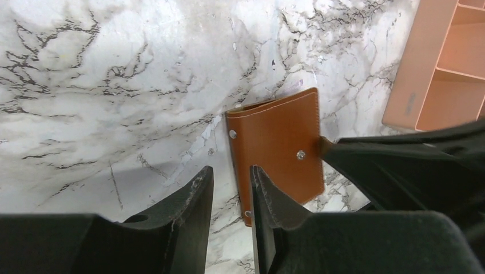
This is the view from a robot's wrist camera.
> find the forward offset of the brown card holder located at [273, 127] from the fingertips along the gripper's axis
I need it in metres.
Approx. 0.046 metres
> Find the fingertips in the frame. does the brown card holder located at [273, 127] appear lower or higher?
Higher
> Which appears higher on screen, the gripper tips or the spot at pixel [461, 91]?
The spot at pixel [461, 91]
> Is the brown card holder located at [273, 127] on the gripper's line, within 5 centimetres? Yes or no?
Yes
